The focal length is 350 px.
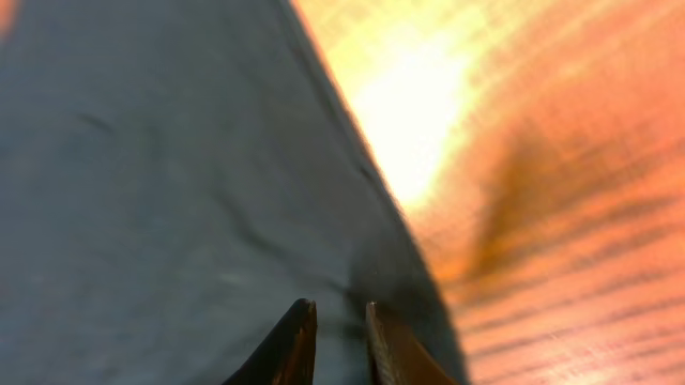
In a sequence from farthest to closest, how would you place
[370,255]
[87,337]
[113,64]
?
[87,337], [113,64], [370,255]

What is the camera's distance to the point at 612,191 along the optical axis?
9.8cm

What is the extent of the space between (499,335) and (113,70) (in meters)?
0.189

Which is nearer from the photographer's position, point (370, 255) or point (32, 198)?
point (370, 255)

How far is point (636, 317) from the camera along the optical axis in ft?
0.324

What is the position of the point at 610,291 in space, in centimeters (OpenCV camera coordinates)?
(7.9, 2.9, 10.0)

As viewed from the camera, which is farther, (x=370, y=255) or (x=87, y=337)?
(x=87, y=337)

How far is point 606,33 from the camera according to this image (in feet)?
0.310

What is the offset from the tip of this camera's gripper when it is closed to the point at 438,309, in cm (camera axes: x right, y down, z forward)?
(3.4, 0.5, 2.3)

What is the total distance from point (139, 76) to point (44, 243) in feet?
0.364

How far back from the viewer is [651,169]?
9.4cm

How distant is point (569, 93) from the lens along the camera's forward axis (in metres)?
0.099

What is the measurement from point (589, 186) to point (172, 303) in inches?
6.59

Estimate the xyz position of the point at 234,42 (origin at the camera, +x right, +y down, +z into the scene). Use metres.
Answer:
(-0.040, -0.057, 0.133)

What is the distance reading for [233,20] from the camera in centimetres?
13.2

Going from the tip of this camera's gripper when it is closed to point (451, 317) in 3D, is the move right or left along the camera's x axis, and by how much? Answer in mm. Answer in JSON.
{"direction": "right", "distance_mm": 38}

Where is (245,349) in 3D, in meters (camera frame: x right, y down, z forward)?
(-0.040, 0.067, 0.146)

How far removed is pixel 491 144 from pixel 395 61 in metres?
0.041

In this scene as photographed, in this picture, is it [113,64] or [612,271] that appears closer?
[612,271]

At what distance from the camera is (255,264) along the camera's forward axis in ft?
0.459

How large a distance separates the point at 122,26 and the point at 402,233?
0.488ft

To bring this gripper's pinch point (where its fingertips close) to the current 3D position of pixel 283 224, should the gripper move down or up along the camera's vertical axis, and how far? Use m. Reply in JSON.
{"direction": "up", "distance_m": 0.022}

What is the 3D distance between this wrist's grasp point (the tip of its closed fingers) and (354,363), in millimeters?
46

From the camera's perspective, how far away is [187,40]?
0.140m

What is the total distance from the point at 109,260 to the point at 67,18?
0.116 metres

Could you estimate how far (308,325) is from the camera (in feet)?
0.274

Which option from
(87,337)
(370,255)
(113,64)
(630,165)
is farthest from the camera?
(87,337)
